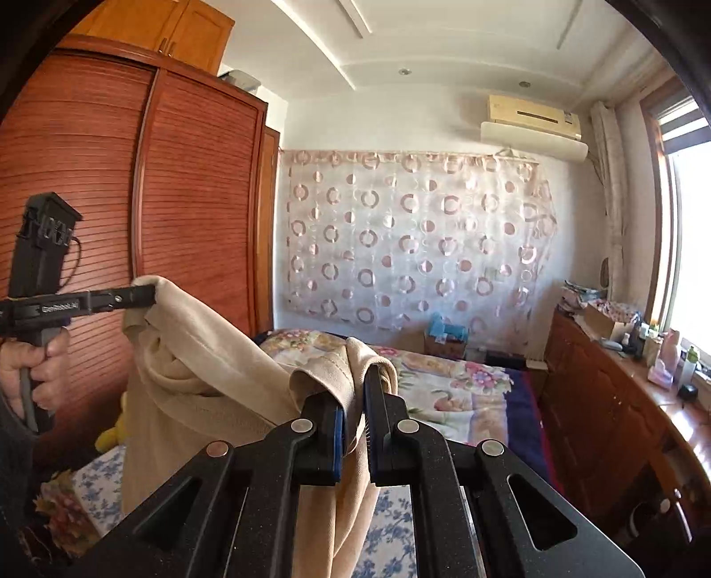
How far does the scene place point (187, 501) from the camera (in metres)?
0.045

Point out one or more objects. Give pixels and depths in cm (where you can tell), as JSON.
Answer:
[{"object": "beige garment", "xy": [213, 369], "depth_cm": 11.4}, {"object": "blue-flowered sheet", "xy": [391, 533]}, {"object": "wooden wardrobe", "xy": [133, 222], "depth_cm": 71.8}]

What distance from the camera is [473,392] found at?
111.5cm

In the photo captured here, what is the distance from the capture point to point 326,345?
151.4cm

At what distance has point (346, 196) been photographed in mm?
2087

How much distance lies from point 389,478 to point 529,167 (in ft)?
7.332

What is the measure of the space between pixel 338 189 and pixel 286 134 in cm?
82.4

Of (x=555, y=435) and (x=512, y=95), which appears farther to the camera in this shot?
(x=512, y=95)

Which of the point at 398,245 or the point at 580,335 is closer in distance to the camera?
the point at 580,335

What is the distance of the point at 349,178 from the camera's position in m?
2.048

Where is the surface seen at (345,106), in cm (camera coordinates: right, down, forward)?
(-7.6, -169.0, 192.8)

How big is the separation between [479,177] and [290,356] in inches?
69.46

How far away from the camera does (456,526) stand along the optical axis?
0.039 meters

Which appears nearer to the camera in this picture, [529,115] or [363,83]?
[529,115]

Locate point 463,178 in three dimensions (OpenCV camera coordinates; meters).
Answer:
(0.805, -0.921, 1.764)

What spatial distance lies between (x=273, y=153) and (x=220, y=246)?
4.490 ft

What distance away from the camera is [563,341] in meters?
1.518

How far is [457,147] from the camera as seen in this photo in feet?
5.666
